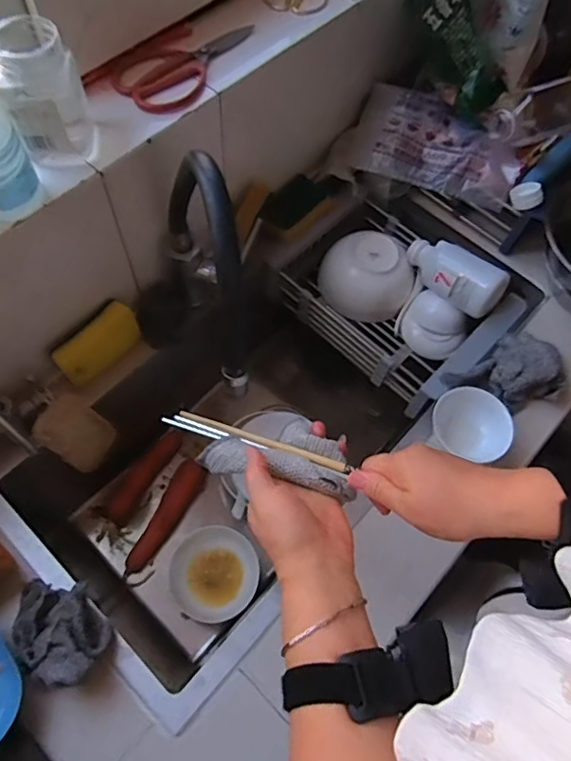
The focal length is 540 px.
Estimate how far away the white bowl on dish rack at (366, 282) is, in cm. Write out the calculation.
Edge pixels: (317, 278), (414, 277)
Actual span ≈ 15.5 cm
Apparent span = √((414 - 317)² + (278 - 277)²) = 97 px
Depth = focal length · actual span / apparent span = 540 · 15.5 / 97 = 86.3 cm
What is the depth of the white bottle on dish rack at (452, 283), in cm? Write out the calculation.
Edge pixels: (407, 249), (501, 299)
Actual span ≈ 15.8 cm
Apparent span = √((501 - 407)² + (299 - 249)²) = 106 px
Depth = focal length · actual span / apparent span = 540 · 15.8 / 106 = 80.5 cm
